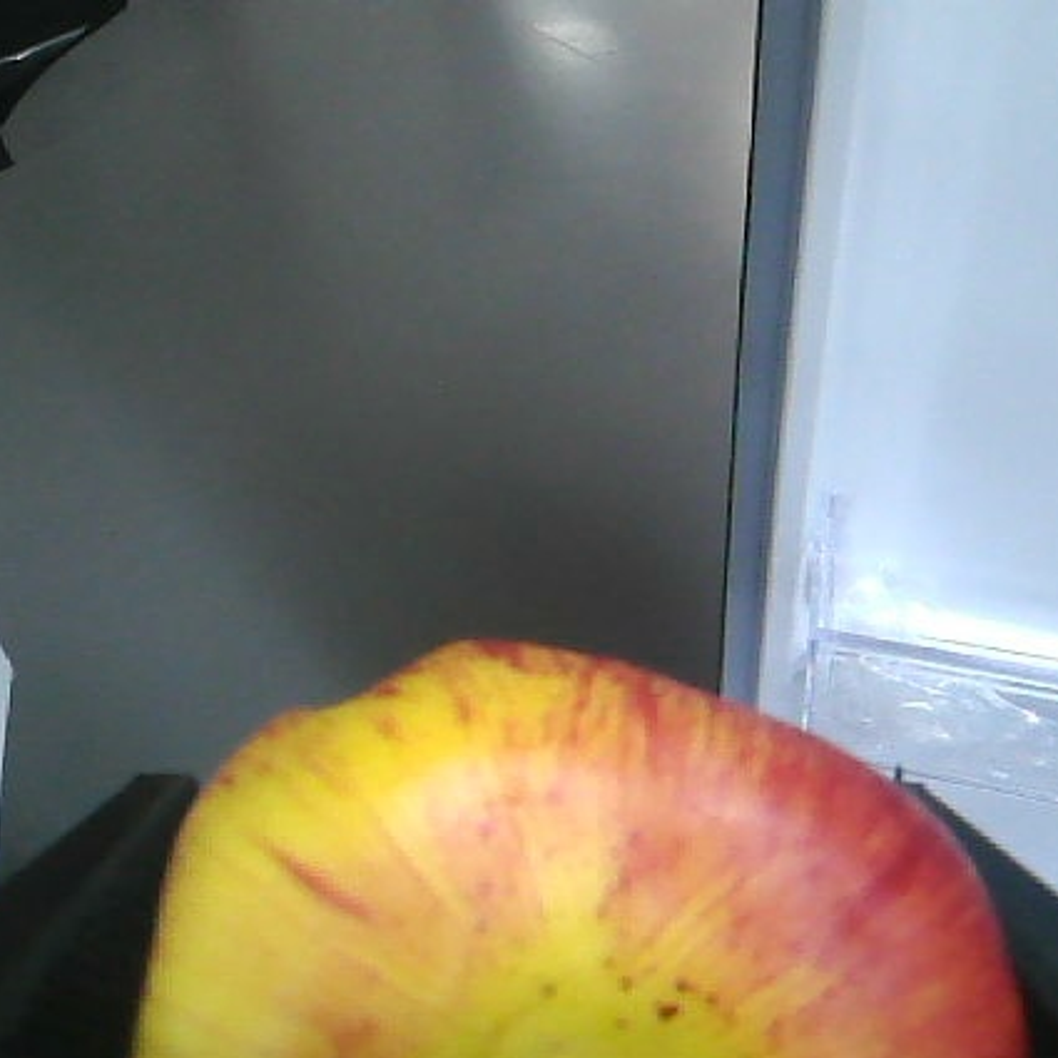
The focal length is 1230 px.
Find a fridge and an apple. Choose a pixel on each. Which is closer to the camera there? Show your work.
Fridge: pixel (1031, 571), depth ≈ 52.3 cm
Apple: pixel (529, 919), depth ≈ 8.2 cm
Comparison: 8.2 < 52.3
Closer: apple
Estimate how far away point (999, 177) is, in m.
0.41
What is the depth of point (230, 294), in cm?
203.1
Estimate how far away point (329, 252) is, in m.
2.10
